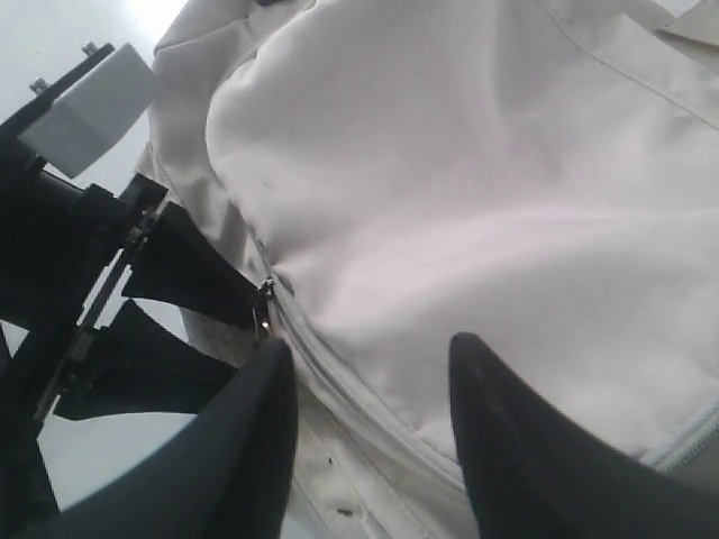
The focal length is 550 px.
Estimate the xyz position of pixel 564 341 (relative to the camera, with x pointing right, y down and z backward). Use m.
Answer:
(0.091, 0.043, -0.246)

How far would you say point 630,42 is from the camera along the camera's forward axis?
1.053 ft

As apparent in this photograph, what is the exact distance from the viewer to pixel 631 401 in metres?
0.23

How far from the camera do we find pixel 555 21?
0.34 meters

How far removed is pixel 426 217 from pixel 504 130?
0.227ft

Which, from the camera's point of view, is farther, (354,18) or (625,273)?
(354,18)

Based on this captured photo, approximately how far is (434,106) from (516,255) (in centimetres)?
12.0

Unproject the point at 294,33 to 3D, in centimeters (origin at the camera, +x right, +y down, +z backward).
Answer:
(-4.1, -13.6, -35.9)

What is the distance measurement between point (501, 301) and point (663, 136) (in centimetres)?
12.5

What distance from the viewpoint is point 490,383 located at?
0.10m

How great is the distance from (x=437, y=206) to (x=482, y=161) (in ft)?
0.12

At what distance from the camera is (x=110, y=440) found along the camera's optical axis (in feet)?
1.41

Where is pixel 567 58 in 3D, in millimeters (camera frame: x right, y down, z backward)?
(123, -108, -327)

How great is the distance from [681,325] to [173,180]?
0.30 m

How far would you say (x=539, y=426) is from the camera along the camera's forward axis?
0.08 meters

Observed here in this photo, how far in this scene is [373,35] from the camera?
0.36m

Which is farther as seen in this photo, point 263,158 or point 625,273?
point 263,158

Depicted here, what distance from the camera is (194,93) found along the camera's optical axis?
37.1 cm

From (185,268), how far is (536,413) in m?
0.22

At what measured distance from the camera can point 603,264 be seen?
254 mm
